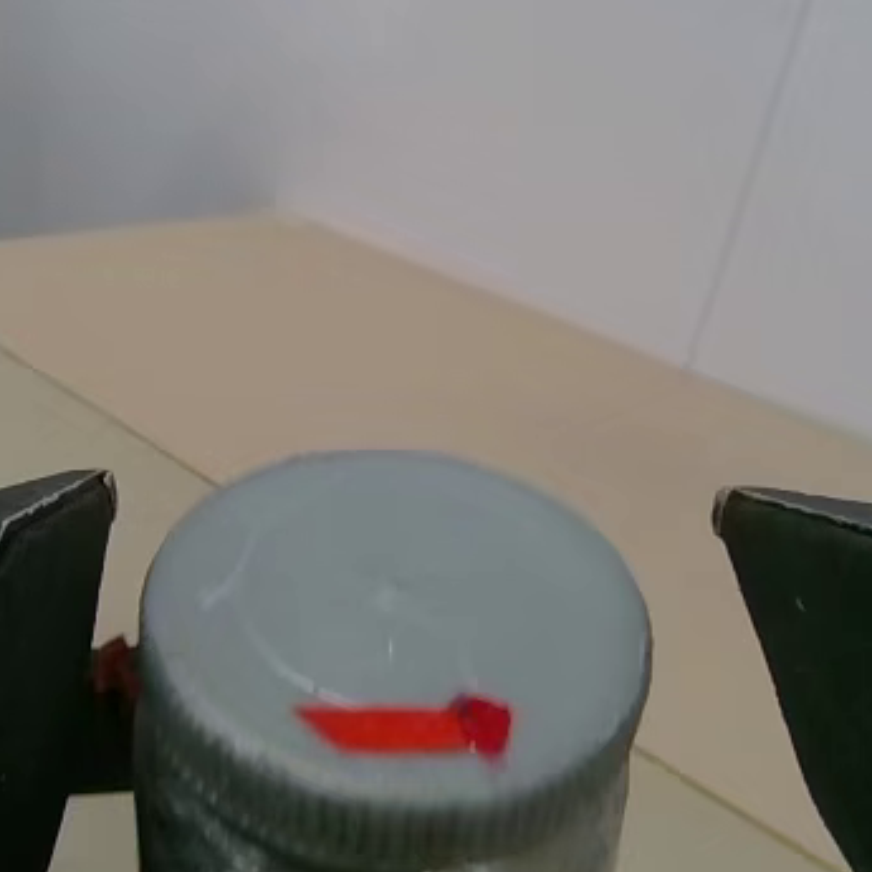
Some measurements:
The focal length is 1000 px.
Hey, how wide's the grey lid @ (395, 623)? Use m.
Approximately 0.04 metres

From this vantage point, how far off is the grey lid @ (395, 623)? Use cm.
Approximately 8 centimetres

